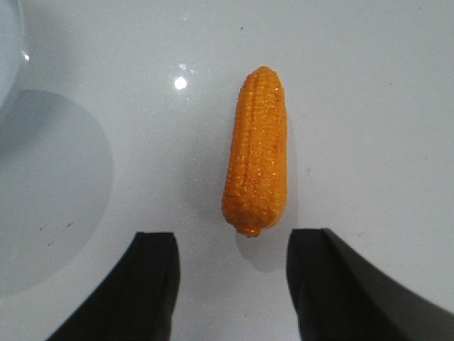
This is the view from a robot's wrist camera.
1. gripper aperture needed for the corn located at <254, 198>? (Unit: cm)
approximately 4.0 centimetres
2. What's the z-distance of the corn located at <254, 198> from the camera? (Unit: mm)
approximately 234 millimetres
